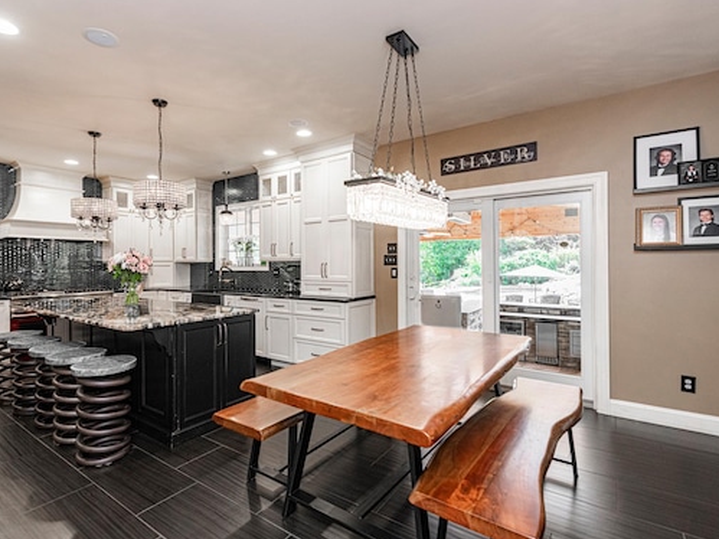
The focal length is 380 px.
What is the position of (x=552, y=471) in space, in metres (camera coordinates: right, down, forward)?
(1.26, 1.33, 2.53)

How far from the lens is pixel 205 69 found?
9.53 ft

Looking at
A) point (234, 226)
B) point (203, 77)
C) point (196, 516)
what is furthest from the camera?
point (234, 226)

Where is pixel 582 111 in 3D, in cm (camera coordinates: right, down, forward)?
(205, -145, 362)

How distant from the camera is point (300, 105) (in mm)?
3627

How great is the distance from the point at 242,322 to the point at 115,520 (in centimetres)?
169

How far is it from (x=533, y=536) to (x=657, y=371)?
2.94m

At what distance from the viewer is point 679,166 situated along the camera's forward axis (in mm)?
3209

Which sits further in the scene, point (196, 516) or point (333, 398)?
point (196, 516)

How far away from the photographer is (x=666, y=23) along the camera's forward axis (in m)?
2.52

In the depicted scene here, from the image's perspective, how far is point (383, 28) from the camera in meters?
2.49

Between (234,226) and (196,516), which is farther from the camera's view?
(234,226)

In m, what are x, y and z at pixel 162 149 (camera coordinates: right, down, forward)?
(-2.47, -1.50, 4.64)

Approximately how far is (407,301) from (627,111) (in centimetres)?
274

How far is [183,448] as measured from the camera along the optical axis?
2.73m

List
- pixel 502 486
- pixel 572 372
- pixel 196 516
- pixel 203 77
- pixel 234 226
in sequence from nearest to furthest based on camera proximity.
pixel 502 486, pixel 196 516, pixel 203 77, pixel 572 372, pixel 234 226

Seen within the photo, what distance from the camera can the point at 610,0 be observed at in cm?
229

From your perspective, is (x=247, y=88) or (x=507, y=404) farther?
(x=247, y=88)

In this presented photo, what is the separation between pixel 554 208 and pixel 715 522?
266cm

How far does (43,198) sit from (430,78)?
5604 millimetres

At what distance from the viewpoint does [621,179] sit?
3.46m

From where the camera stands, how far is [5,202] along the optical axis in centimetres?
519

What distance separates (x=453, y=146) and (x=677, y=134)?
75.7 inches
